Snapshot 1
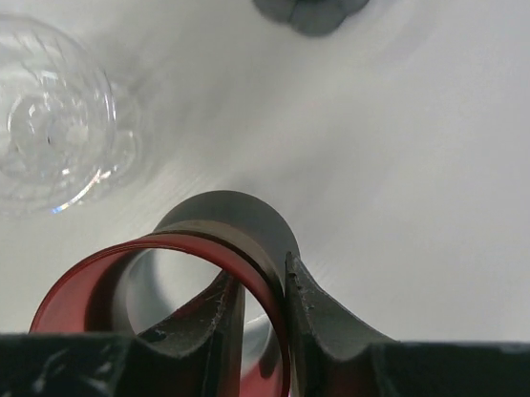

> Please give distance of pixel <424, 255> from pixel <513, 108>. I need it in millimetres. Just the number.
139
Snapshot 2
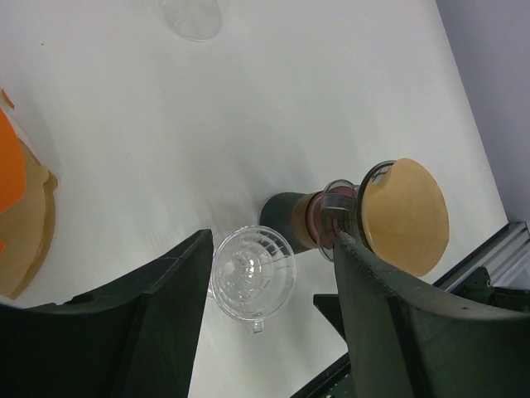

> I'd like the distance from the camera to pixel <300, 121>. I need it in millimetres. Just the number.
510
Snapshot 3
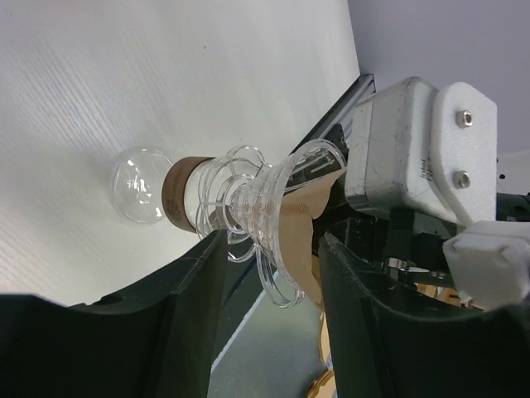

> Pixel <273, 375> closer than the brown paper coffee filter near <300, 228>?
nope
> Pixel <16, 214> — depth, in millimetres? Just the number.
259
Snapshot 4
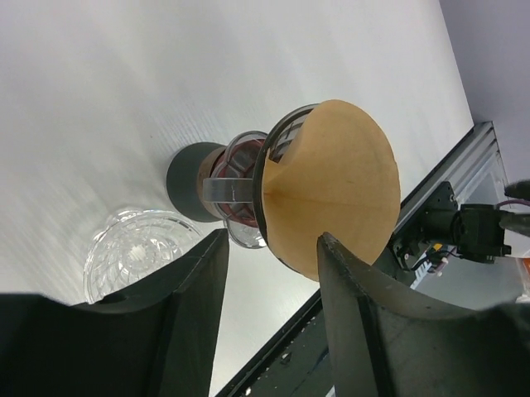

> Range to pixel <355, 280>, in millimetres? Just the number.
88
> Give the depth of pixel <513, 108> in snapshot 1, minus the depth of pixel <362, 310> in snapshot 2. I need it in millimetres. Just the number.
195
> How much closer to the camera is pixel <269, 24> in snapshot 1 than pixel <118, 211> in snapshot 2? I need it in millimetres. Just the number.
94
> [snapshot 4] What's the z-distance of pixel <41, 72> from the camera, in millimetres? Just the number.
285
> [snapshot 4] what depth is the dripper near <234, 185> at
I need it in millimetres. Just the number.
175
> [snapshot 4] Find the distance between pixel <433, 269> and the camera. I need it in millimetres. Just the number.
619
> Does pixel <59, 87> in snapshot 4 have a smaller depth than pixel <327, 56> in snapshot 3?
yep
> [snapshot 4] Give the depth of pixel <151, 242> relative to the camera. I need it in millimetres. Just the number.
343
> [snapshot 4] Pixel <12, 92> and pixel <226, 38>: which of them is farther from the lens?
pixel <226, 38>
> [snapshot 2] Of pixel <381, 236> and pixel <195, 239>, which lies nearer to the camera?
pixel <195, 239>
